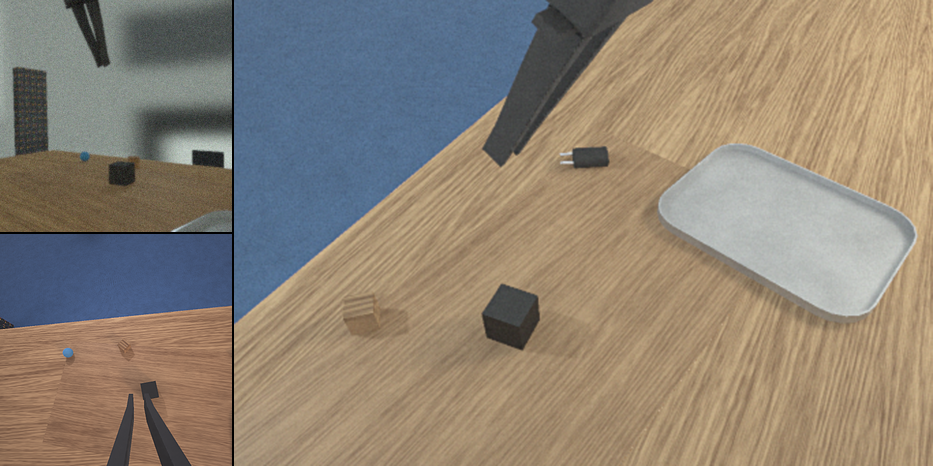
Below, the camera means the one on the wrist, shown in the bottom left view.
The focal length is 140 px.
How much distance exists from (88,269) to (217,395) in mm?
2136

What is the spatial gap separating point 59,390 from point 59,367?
0.239 feet

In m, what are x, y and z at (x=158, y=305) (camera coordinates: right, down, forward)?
(0.495, -0.513, 1.558)

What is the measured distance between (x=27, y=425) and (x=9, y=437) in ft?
0.18

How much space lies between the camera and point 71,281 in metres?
1.96

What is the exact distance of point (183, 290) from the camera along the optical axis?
156.0cm

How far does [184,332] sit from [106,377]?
0.28 metres

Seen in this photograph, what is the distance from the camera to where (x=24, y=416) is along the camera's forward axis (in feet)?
1.44

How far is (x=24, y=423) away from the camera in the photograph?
1.419 ft

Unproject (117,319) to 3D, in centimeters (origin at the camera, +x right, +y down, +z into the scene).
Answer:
(0.6, -10.8, 49.4)

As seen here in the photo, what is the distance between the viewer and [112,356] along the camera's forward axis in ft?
1.47

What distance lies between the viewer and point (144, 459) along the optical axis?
33.5cm

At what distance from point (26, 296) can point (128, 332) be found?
2.08 meters

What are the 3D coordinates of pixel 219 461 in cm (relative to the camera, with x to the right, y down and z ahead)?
(23.7, 25.6, 30.1)

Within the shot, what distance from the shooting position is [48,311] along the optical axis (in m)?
1.84

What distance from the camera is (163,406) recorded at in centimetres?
36.6

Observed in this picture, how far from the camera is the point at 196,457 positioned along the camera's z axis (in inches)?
12.33
